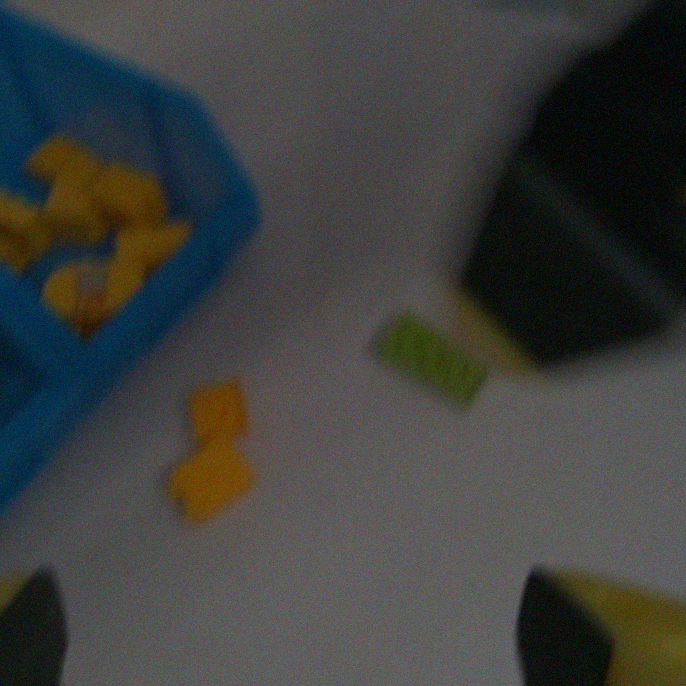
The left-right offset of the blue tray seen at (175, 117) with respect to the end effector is 0.063 metres left.
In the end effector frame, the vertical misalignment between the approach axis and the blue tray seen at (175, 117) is 0.019 metres up.
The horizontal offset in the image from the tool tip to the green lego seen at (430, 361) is 0.086 metres right.
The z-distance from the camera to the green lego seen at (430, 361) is 0.410 metres.
